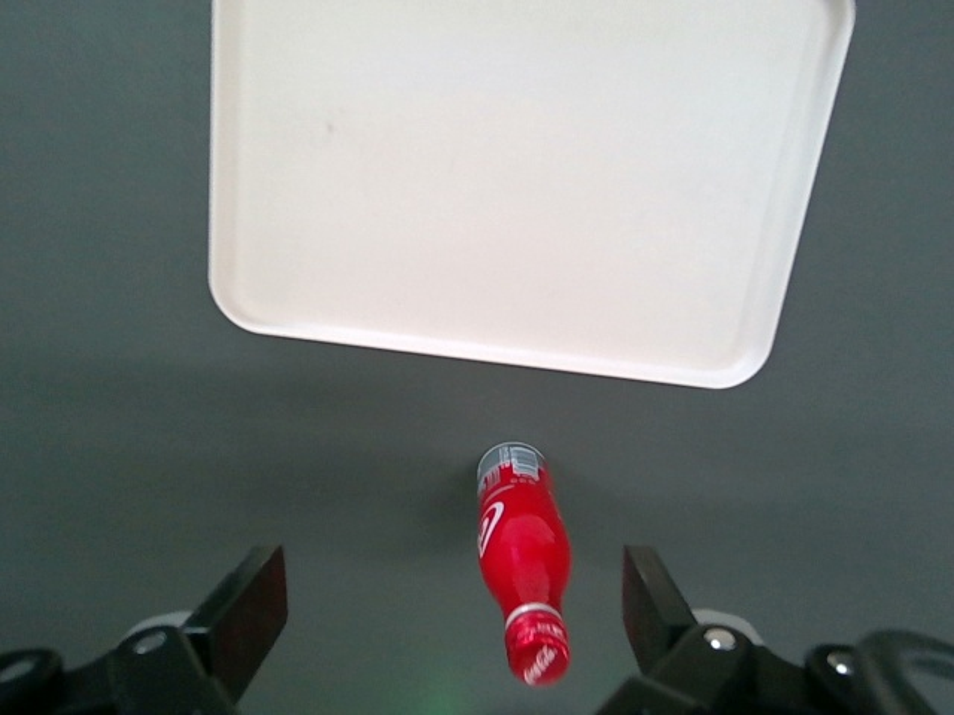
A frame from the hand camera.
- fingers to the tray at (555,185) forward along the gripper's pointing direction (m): 0.24
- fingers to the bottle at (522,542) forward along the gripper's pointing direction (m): 0.15
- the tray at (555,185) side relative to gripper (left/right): right
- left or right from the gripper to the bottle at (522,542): right
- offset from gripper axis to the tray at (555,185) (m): 0.05 to the right, then 0.14 up
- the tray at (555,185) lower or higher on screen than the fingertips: higher
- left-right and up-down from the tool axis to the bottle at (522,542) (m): 0.03 to the right, then 0.07 down
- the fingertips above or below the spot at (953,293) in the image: below
